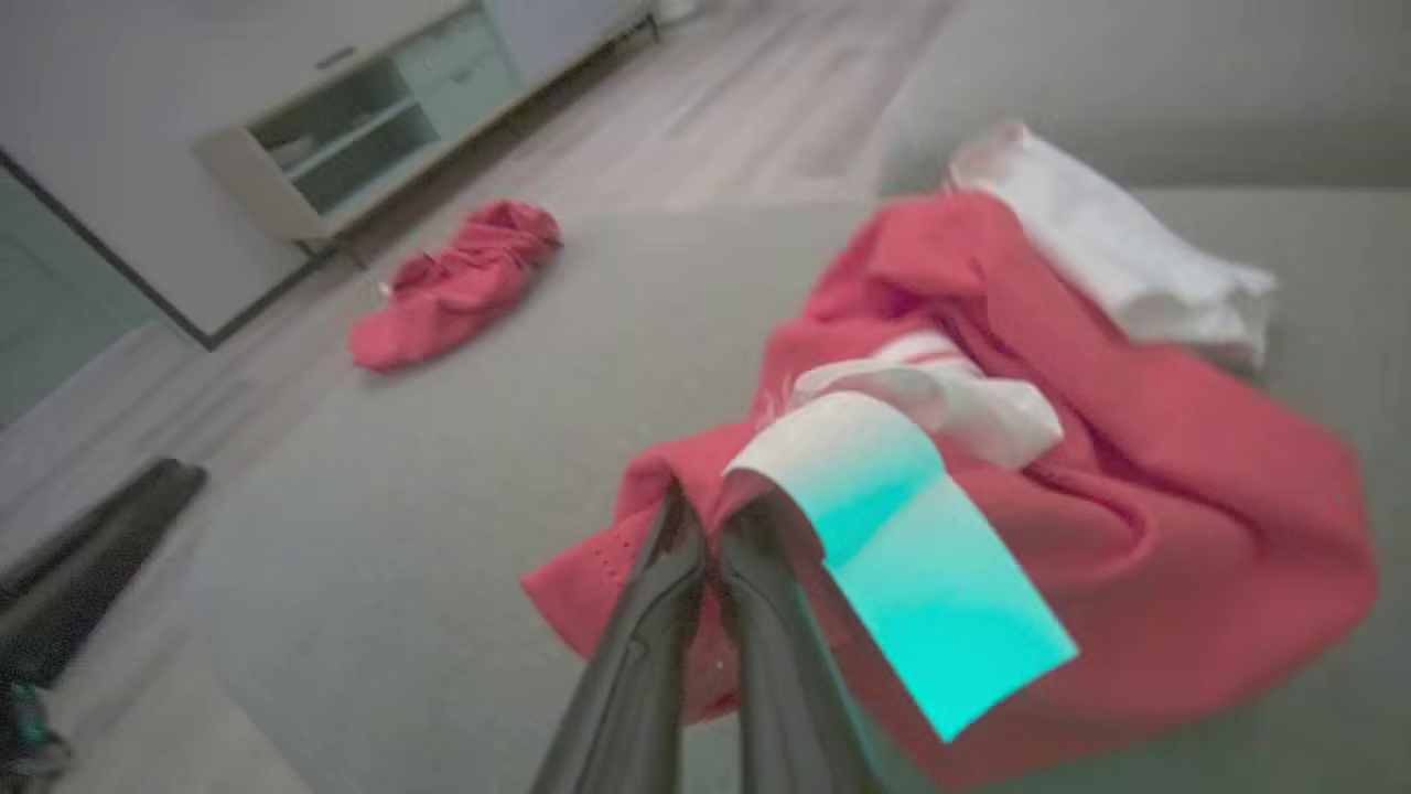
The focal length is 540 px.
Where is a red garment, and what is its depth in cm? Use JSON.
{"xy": [458, 288], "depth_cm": 43.0}
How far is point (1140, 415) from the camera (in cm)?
15.4
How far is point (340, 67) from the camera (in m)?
1.650
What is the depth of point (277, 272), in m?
1.879
